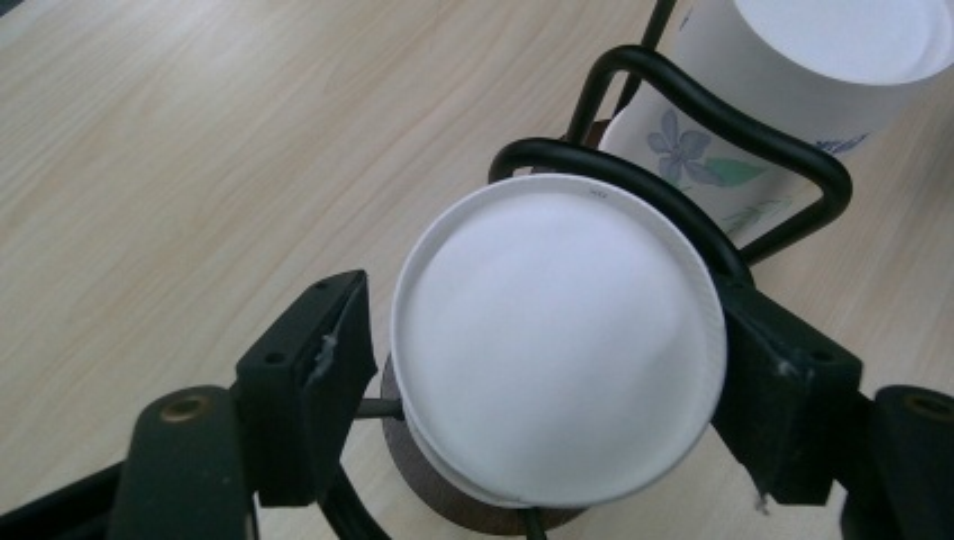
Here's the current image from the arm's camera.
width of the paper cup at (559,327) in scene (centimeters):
5.1
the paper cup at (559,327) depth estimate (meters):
0.074
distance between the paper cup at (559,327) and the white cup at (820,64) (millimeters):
83
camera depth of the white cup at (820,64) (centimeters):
10.1
